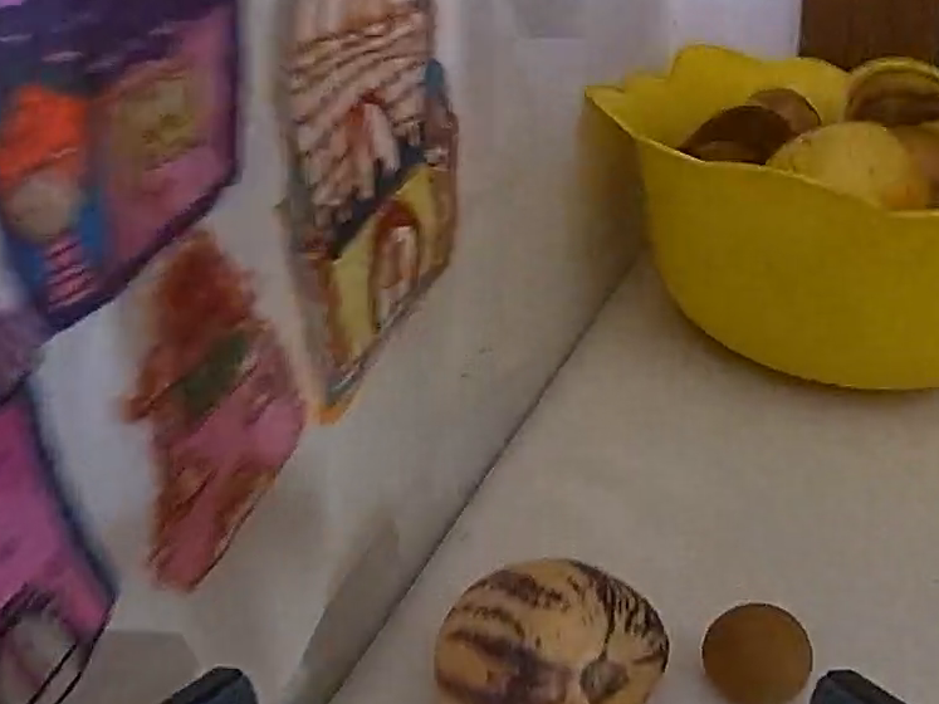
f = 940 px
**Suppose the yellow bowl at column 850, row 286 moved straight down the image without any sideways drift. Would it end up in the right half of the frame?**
Yes

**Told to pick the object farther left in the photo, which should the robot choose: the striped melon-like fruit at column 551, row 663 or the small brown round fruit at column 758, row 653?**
The striped melon-like fruit

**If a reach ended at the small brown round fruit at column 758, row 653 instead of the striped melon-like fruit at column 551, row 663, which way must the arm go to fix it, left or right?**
Left

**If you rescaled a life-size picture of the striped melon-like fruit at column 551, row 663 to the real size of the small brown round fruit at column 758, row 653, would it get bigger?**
No

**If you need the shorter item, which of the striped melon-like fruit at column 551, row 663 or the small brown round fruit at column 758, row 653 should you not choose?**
The striped melon-like fruit

